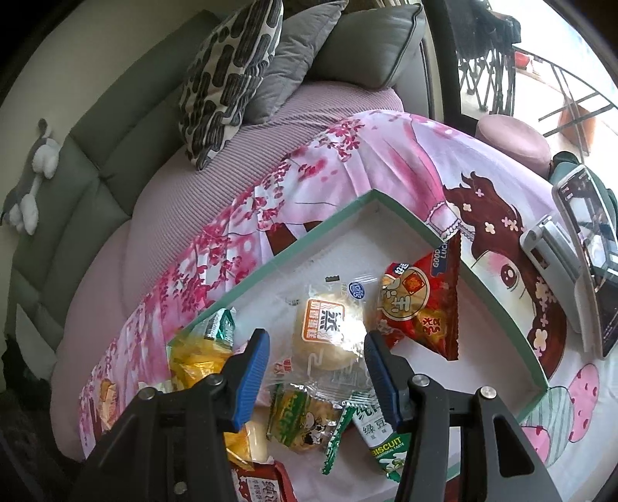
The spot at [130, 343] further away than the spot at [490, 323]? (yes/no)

yes

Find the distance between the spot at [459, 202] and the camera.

19.8 cm

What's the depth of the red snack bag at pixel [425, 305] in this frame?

12.4 cm

